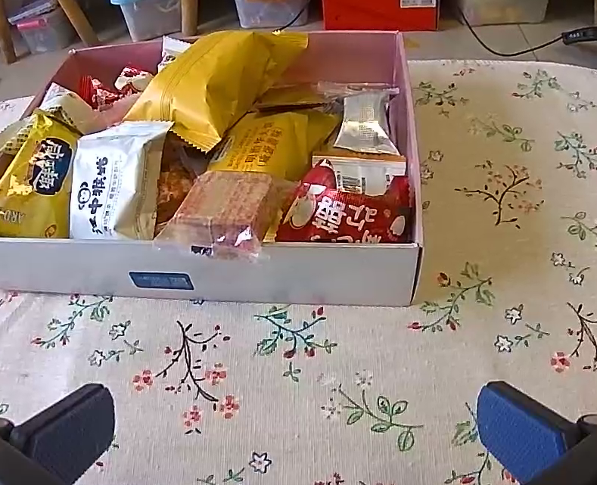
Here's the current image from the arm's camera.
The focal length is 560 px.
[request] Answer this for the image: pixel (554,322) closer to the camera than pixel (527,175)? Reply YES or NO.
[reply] YES
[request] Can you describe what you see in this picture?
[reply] An open box full of wrapped snacks sits on a table covered with a floral cloth, with two gripper fingers at the bottom corners and some containers on the floor behind.
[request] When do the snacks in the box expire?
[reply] Can't tell from the photo.
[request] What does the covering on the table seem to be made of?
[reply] It seems to be made of woven fabric.
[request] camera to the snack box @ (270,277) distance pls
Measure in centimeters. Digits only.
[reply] 26.6
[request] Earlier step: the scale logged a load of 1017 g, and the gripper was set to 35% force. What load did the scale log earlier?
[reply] The scale logged a load of 1017 g.
